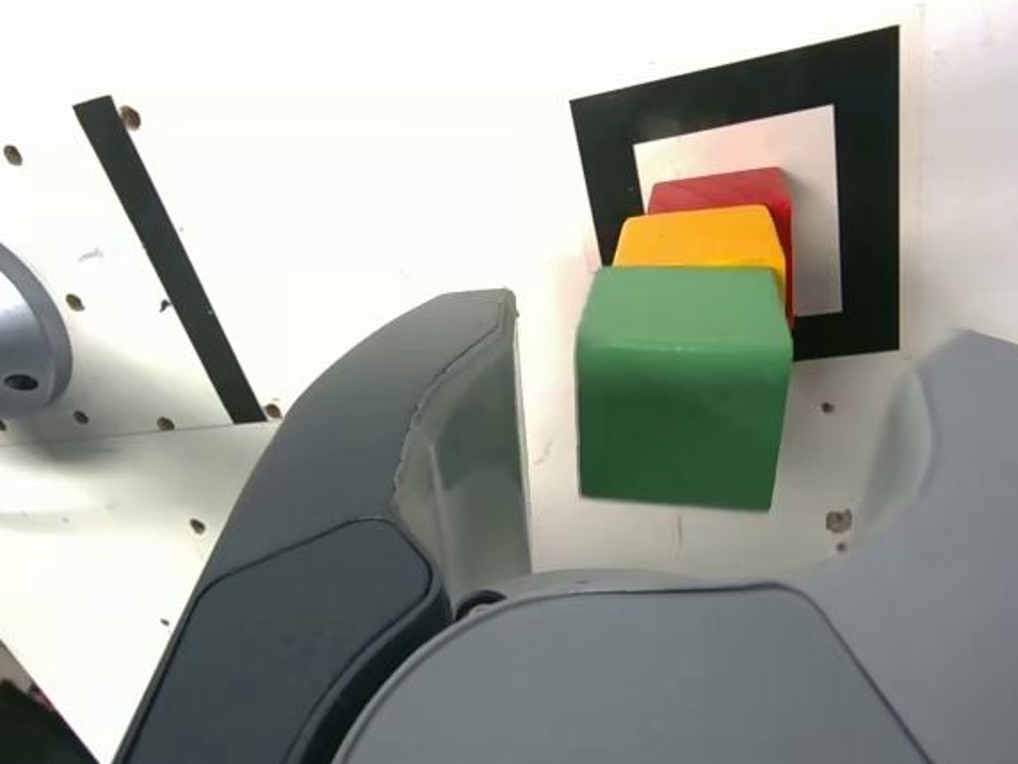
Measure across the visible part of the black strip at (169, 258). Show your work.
True size: about 14.8 cm
Edges: (91, 102), (250, 420)
Size in the image = sqrt((250 - 91)^2 + (420 - 102)^2) = 356 px
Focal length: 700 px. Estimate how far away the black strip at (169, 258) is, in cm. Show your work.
Depth = focal length * true size / size in the image = 700 * 14.8 / 356 = 29.1 cm
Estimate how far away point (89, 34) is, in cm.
25.4
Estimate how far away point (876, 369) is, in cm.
24.8
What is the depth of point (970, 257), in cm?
22.3
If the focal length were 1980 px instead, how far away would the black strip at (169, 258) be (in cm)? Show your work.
Depth = focal length * true size / size in the image = 1980 * 14.8 / 356 = 82.3 cm
